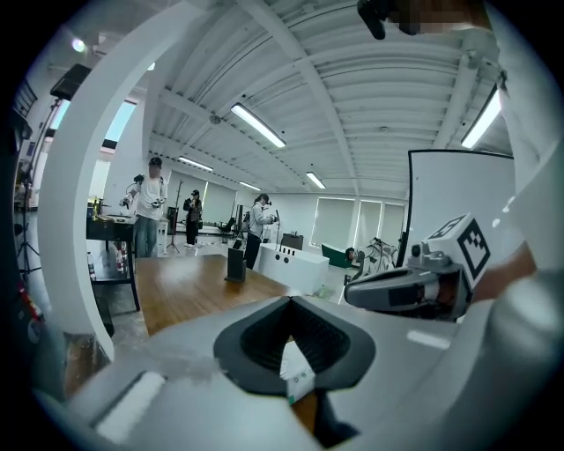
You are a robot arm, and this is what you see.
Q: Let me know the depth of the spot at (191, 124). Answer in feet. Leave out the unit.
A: 7.1
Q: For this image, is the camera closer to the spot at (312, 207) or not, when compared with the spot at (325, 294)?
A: no
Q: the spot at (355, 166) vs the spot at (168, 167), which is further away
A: spot at (168, 167)
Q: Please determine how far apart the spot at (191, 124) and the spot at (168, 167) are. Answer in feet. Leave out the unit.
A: 8.8
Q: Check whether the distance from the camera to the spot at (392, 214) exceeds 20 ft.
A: no
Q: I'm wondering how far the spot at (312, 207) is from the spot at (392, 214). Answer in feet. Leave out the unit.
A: 8.9
